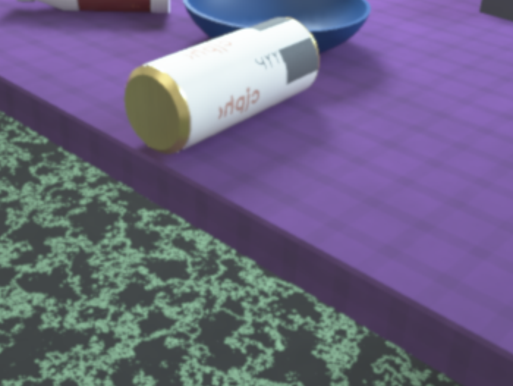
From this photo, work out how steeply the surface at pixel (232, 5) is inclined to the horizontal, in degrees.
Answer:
43
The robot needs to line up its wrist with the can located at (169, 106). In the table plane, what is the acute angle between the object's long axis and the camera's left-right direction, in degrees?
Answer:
51
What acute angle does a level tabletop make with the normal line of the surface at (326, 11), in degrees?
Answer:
46
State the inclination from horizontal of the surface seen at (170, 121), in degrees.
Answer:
90
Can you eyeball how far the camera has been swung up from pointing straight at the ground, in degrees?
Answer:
59
